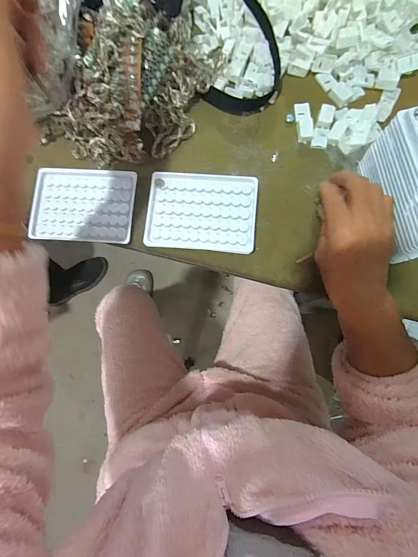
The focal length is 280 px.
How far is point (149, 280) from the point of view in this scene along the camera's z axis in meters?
1.079

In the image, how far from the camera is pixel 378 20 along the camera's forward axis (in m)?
0.352

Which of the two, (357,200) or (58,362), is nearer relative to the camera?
(357,200)

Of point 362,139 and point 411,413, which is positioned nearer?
point 411,413

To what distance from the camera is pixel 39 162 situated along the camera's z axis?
60.2 centimetres

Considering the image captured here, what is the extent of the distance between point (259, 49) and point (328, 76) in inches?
3.84

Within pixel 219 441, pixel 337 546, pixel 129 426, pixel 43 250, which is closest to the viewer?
pixel 337 546

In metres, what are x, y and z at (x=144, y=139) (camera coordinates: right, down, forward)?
(-0.082, -0.179, 0.363)

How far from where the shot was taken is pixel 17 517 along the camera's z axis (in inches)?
7.39

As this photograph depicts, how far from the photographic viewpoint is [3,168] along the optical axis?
0.593ft

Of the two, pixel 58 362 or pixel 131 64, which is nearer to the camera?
pixel 131 64

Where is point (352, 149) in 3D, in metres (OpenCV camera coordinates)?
(0.172, -0.156, 0.340)

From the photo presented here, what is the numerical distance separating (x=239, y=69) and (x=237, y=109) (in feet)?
0.167

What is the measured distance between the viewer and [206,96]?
0.371m

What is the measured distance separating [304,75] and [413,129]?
18.3cm

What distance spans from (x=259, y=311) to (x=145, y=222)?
0.973 feet

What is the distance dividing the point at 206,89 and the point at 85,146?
0.571ft

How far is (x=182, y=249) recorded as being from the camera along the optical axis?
1.134ft

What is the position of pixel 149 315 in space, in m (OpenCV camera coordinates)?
(-0.126, 0.078, 0.596)

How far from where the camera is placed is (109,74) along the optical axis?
12.72 inches

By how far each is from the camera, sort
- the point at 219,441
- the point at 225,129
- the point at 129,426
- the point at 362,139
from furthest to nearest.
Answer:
the point at 129,426
the point at 225,129
the point at 362,139
the point at 219,441

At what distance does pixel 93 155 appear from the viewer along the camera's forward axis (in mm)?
374

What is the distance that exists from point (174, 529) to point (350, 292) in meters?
0.248
